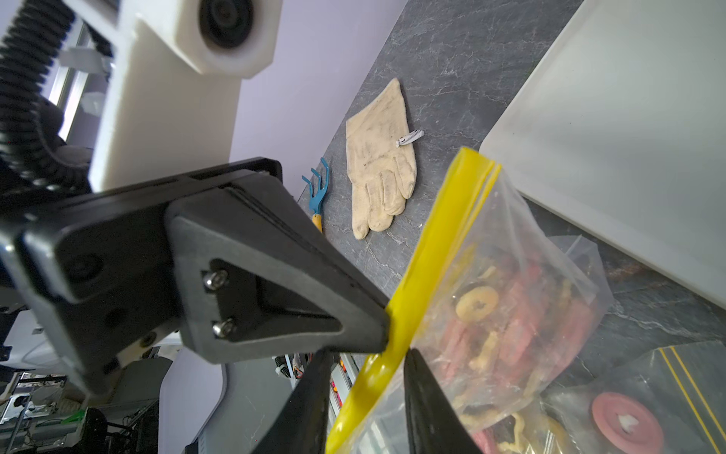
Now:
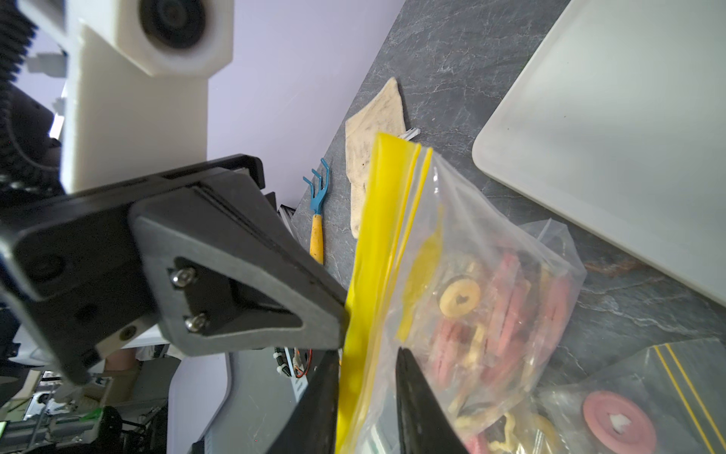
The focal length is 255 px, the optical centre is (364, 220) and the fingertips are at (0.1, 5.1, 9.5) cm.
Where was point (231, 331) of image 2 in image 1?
[261, 337]
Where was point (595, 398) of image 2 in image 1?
[603, 400]
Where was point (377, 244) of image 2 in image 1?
[432, 253]
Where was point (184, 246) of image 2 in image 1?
[223, 247]
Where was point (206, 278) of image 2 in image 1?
[236, 281]
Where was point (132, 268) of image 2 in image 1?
[162, 270]
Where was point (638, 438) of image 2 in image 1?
[647, 438]
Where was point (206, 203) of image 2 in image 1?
[242, 204]
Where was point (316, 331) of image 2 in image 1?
[357, 335]
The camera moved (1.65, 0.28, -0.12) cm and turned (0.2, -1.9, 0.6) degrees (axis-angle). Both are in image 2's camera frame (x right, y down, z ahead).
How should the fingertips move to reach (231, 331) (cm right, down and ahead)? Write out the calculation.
In image 1: (261, 337)
Lens distortion: small
Corrected for the turn = (261, 337) rotated by (-0.2, 1.9, -0.6) degrees = (272, 338)
Shift in x = 272 - 231 = 41 px
Pixels from centre = 272 - 364 = -92 px
Depth = (focal length * move right - pixels from centre * move ahead) / shift = (255 * 1.65 - (-92) * (-0.12)) / 41 = (420.75 - 11.04) / 41 = 409.71 / 41 = 10.0 cm
Right of the camera ~ -5.3 cm
Down from the camera ~ 4.1 cm
Offset = (right, down, depth) - fingertips = (-5.3, 4.1, 10.0) - (0.1, 5.1, 9.5) = (-5.4, -1.0, 0.5) cm
Between the fingers? no
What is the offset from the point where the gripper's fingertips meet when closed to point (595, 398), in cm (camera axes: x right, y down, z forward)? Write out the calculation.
In image 1: (603, 400)
Lens distortion: small
Corrected for the turn = (603, 400) rotated by (-0.2, 1.9, -0.6) degrees = (622, 405)
Shift in x = 622 - 595 = 27 px
Pixels from centre = 622 - 364 = 258 px
Depth = (focal length * move right - pixels from centre * move ahead) / shift = (255 * 1.65 - 258 * (-0.12)) / 27 = (420.75 - (-30.96)) / 27 = 451.71 / 27 = 16.7 cm
Right of the camera ~ 15.2 cm
Down from the camera ~ 11.0 cm
Offset = (right, down, depth) - fingertips = (15.2, 11.0, 16.7) - (0.1, 5.1, 9.5) = (15.1, 5.9, 7.2) cm
Between the fingers? no
